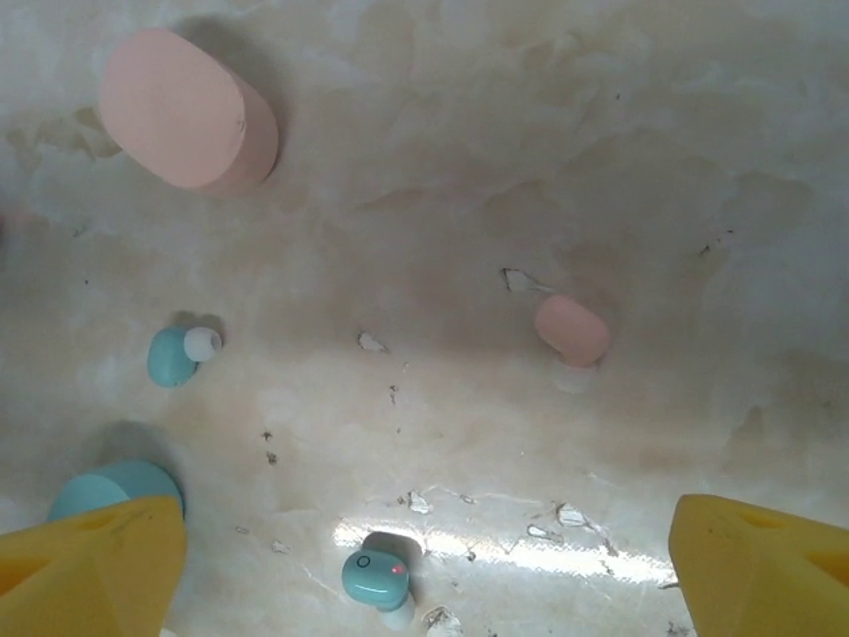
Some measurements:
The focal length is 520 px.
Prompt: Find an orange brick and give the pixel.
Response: not in view

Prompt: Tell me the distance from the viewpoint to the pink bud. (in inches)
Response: 5.7 inches

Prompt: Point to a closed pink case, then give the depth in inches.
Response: <186, 109>, 6.2 inches

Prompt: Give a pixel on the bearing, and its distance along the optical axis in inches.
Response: no bearing in this image

